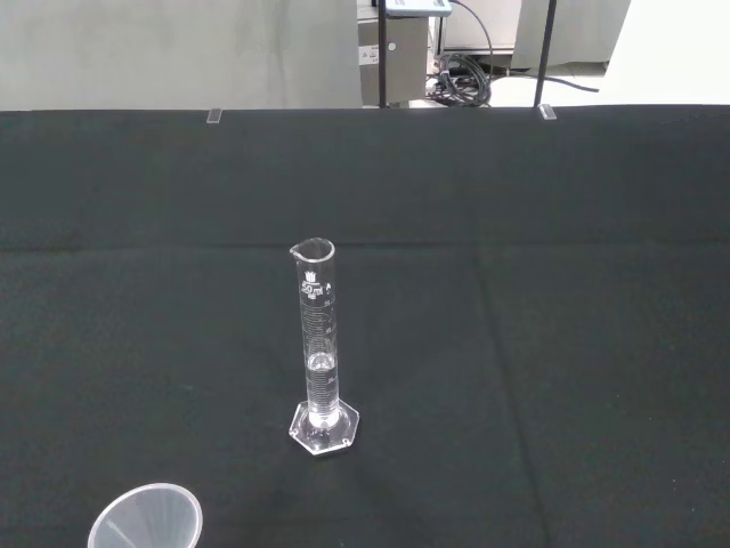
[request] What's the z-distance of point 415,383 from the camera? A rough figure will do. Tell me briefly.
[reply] Estimated at 65 cm.
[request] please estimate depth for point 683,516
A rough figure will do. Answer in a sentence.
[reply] That's 55 cm.
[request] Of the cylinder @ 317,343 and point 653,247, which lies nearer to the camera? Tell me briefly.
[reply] Closer: the cylinder @ 317,343
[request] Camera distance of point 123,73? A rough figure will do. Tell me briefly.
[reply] 190 cm from the camera.
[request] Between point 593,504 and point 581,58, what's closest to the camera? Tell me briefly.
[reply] Point 593,504, it seems.
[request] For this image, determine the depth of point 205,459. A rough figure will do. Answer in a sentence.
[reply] It's 58 cm away.
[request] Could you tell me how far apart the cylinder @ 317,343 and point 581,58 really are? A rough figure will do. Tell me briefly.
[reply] Around 199 cm.
